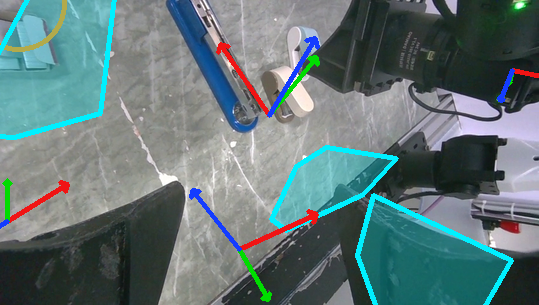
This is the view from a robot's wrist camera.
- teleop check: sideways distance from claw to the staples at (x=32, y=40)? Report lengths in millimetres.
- Estimate: 165 millimeters left.
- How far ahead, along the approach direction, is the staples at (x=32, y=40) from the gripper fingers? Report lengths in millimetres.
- 104 millimeters along the approach axis.
